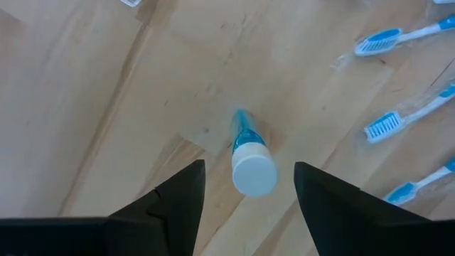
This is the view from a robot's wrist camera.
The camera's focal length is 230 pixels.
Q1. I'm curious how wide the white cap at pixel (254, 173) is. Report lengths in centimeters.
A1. 1.9 cm or so.

